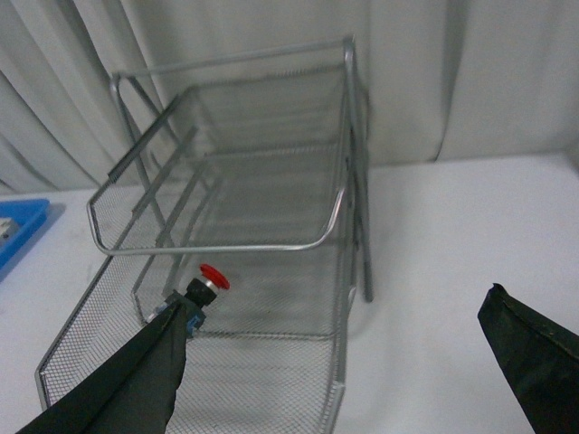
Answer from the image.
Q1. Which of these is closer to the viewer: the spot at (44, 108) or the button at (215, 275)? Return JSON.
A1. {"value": "button at (215, 275)"}

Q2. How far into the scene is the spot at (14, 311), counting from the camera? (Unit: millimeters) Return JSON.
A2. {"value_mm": 543}

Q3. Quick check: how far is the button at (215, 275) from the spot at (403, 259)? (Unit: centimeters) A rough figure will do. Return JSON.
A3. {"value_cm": 25}

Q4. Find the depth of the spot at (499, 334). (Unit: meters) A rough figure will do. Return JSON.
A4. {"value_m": 0.09}

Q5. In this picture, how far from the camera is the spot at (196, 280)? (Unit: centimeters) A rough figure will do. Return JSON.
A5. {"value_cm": 35}

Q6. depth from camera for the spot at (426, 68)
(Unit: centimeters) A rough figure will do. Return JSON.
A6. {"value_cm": 49}

